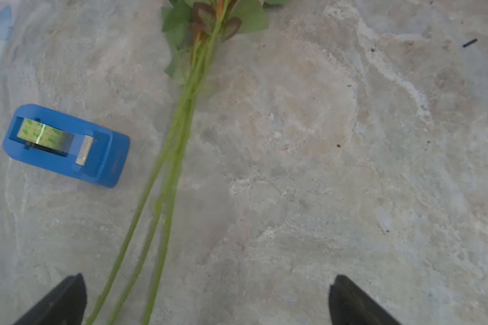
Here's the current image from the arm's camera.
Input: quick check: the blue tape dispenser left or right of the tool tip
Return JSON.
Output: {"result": "left"}
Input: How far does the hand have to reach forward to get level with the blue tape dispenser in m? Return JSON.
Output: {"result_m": 0.155}
